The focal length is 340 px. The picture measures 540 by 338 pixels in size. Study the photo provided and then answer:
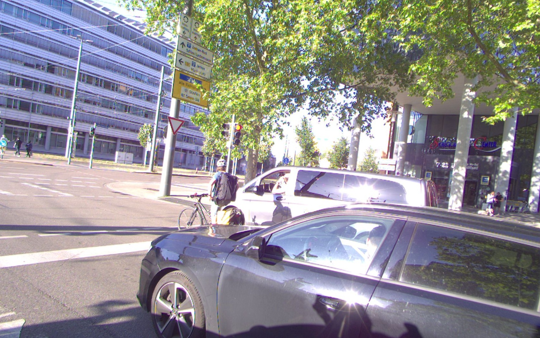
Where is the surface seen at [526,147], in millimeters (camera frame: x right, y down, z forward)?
(25415, -2009, 32889)

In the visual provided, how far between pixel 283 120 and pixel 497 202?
68.5ft

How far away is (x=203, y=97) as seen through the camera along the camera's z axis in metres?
15.7

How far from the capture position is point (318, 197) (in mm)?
7015

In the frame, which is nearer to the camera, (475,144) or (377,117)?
(377,117)

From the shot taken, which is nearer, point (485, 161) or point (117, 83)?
point (485, 161)

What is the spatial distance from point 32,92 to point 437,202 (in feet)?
204

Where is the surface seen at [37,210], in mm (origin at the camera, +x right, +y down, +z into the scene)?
(-5668, 972, 8250)

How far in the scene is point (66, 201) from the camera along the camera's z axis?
10.2m

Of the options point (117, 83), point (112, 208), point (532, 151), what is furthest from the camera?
point (117, 83)

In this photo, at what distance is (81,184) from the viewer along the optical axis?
1582cm

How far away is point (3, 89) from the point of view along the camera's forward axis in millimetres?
50028

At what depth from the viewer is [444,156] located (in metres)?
33.6

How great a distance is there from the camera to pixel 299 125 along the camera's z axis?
126ft

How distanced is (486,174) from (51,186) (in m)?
34.5

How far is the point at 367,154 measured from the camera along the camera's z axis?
176 feet

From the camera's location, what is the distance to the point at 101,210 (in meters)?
9.52

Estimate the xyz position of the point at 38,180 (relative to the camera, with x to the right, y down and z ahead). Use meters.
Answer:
(-10.43, 0.49, 15.30)

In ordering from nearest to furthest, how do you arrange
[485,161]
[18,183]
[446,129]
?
1. [18,183]
2. [485,161]
3. [446,129]

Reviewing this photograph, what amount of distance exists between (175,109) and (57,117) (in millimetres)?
24133

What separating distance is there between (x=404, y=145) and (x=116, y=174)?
2738 centimetres

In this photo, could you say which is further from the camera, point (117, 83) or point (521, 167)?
point (117, 83)

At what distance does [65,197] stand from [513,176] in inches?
1454
